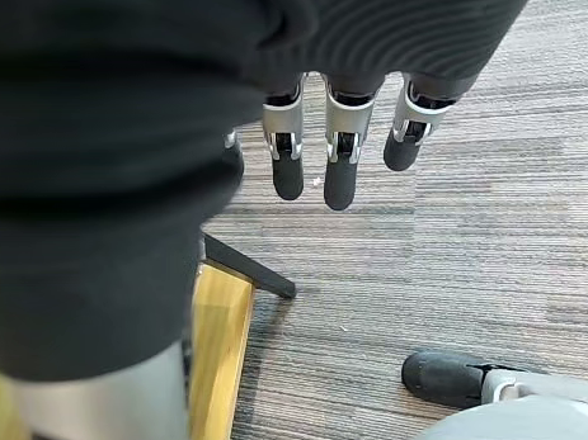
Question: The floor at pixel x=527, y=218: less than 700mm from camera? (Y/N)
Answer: Y.

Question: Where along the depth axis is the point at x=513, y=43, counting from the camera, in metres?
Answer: About 0.597m.

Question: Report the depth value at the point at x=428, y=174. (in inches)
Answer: About 22.9in.

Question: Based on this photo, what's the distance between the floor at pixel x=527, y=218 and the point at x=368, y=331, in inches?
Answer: About 10.6in.

